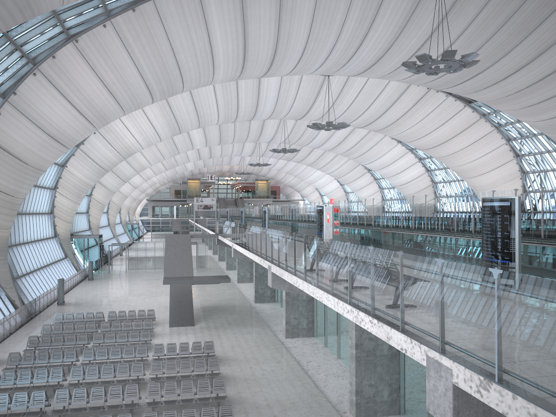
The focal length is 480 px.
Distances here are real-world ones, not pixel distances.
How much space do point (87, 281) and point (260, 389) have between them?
107 feet

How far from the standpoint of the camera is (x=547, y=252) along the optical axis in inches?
397

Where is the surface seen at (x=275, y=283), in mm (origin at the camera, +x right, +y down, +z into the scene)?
(-93, 2333, 14936)

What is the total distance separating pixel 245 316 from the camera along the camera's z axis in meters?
30.2

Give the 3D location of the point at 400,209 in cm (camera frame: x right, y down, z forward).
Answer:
(508, 3, 1996)

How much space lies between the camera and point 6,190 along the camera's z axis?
2799 centimetres

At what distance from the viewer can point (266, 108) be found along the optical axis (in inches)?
1924

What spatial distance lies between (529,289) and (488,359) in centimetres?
93

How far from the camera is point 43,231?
1629 inches

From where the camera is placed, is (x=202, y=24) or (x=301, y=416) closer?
(x=301, y=416)

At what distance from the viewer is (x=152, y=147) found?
62.6 metres

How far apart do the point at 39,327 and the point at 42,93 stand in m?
13.1

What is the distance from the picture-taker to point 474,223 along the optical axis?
591 inches

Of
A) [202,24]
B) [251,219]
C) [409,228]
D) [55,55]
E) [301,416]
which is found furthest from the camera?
[251,219]

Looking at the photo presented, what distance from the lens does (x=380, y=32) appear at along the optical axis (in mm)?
29924

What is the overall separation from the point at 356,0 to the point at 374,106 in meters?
23.0

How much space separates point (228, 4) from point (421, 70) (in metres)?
11.0

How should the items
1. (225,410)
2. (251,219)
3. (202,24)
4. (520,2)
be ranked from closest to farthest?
1. (225,410)
2. (202,24)
3. (520,2)
4. (251,219)

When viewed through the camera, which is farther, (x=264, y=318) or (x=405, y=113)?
(x=405, y=113)

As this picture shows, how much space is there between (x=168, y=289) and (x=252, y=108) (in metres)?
19.7

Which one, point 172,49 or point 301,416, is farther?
point 172,49

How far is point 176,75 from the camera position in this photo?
2947cm

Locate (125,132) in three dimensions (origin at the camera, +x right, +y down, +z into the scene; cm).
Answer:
(-1412, -705, 4447)
